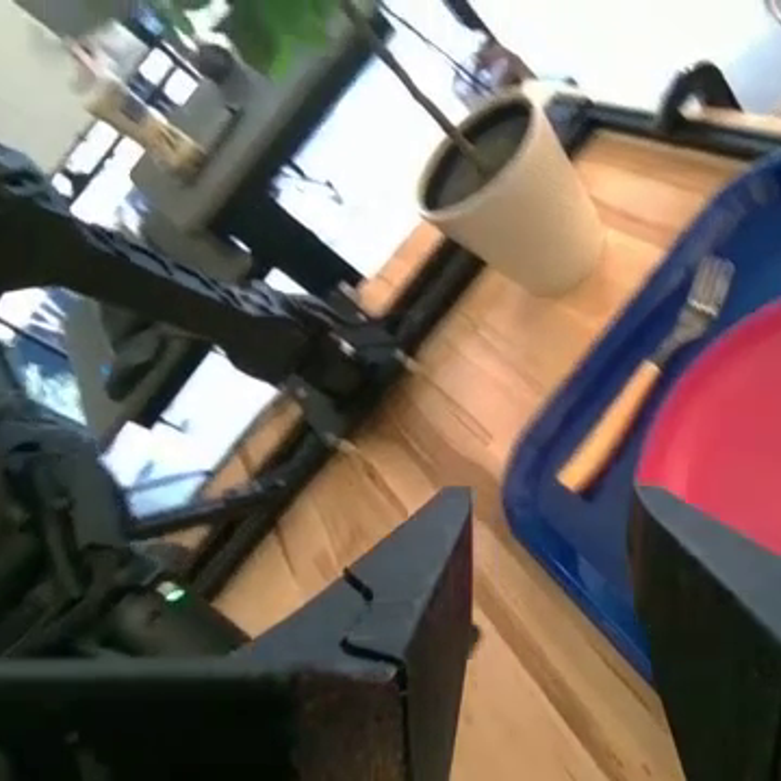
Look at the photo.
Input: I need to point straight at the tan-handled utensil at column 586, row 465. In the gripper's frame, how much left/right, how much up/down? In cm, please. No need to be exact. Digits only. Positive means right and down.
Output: 6, 17
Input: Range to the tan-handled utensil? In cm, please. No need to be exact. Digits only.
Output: 51
